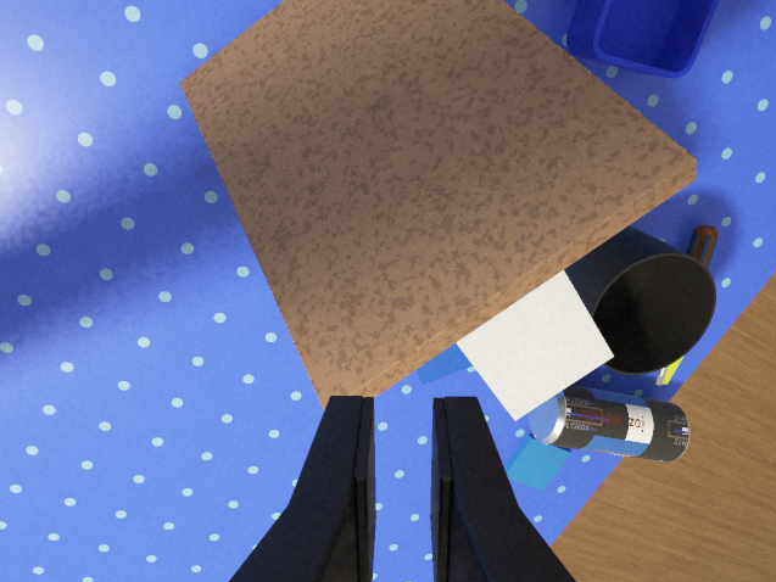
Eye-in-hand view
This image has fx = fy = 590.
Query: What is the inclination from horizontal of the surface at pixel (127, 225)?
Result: 0 deg
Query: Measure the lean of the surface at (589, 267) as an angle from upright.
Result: 2 deg
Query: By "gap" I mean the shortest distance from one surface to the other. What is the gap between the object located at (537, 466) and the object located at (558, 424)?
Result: 2 centimetres
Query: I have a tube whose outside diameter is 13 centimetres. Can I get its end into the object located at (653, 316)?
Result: no
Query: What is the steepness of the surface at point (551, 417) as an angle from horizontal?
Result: 89 deg
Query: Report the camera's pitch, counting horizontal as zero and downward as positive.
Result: 63 deg
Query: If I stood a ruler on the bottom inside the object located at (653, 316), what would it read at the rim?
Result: 7 centimetres
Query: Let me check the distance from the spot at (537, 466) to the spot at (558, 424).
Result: 9 centimetres
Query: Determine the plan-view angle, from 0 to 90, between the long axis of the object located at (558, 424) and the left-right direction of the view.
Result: 17 deg
